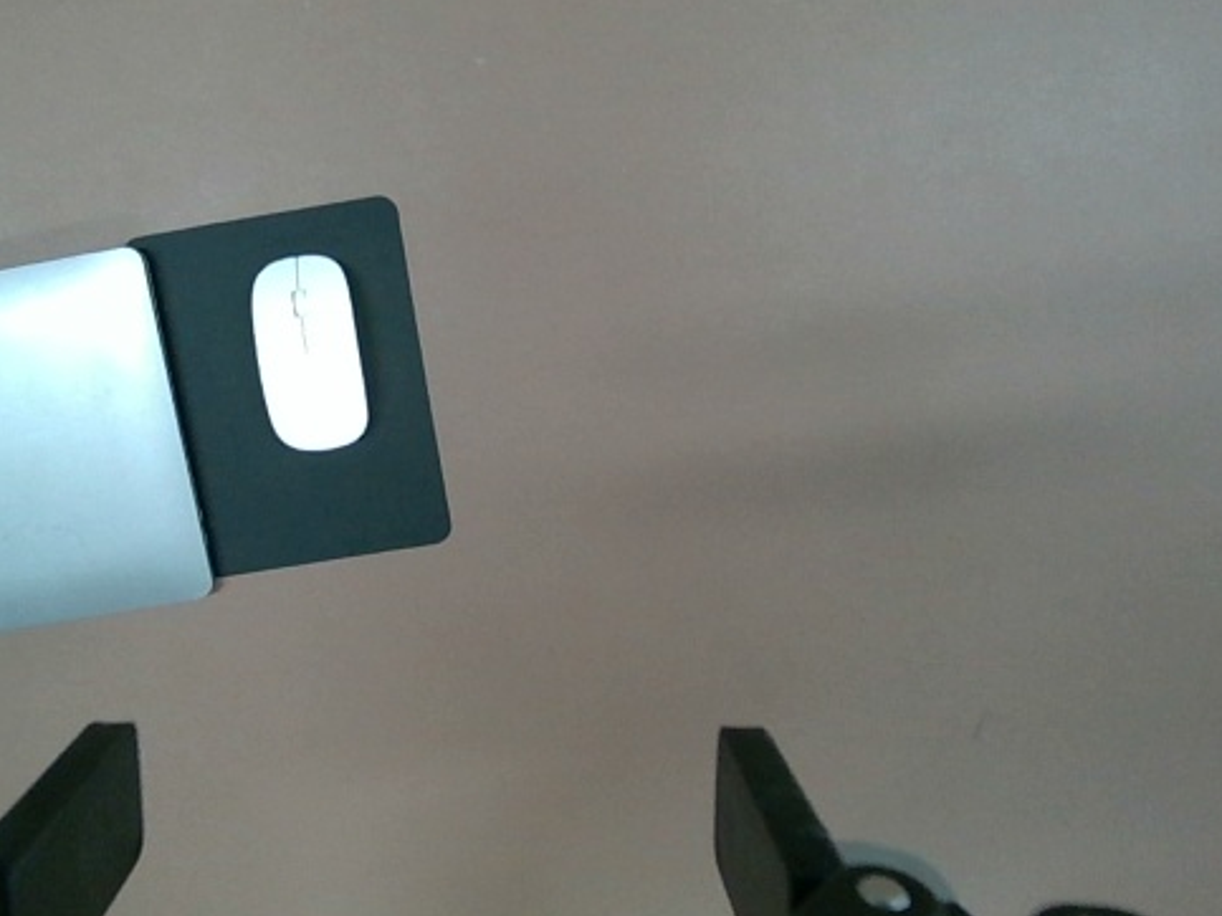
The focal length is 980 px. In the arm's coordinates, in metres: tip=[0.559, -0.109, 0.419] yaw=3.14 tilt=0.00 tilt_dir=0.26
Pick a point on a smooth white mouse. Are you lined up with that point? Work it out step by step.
Smooth white mouse: at (312, 350)
Where the gripper would land: (474, 447)
Error right in the picture: about -0.093 m
Error up in the picture: about 0.060 m
Picture right, in the arm's axes = (cos(yaw), sin(yaw)) = (cos(3.14), sin(3.14)) = (-1.000, 0.002)
Picture up, in the arm's axes = (-sin(yaw), cos(yaw)) = (-0.002, -1.000)
Move = error right * picture right + error up * picture up = -0.093 * (-1.000, 0.002) + 0.060 * (-0.002, -1.000) = (0.093, -0.060) m
New position = tip + move = (0.559, -0.109) + (0.093, -0.060) = (0.652, -0.169) m
Length of the move = sqrt(0.093^2 + (-0.060)^2) = 0.111 m
Lined up (within 0.02 m)? 0.111 >= 0.02, so no
